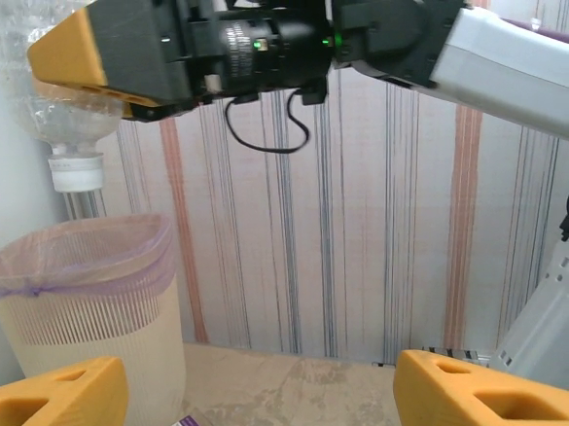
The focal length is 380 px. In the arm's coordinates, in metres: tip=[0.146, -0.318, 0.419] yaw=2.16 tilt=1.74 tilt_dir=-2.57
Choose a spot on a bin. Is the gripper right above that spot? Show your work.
Bin: at (92, 321)
Going straight down, the gripper lands: below the image
Offset right in the image ~ -0.224 m
Offset up in the image ~ 0.345 m
Image right, in the arm's axes = (cos(yaw), sin(yaw)) = (cos(2.16), sin(2.16)) = (-0.556, 0.831)
Image up, in the arm's axes = (-sin(yaw), cos(yaw)) = (-0.831, -0.556)
Move = offset right * image right + offset up * image up = -0.224 * (-0.556, 0.831) + 0.345 * (-0.831, -0.556) = (-0.162, -0.378) m
New position = tip + move = (0.146, -0.318) + (-0.162, -0.378) = (-0.016, -0.696) m
Length of the move = sqrt((-0.162)**2 + (-0.378)**2) = 0.411 m
Lined up (within 0.02 m)? 0.411 >= 0.02, so no
